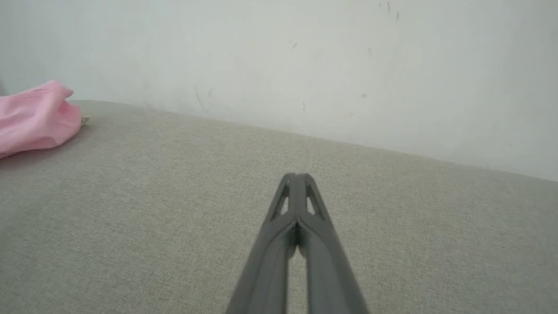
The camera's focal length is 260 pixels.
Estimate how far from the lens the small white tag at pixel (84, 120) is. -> 17.7 in
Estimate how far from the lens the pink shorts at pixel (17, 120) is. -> 13.8 in
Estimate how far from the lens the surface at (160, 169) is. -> 13.5 in
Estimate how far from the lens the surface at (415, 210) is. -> 11.7 in
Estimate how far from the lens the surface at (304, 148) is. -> 16.0 in
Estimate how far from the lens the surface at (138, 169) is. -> 13.5 in
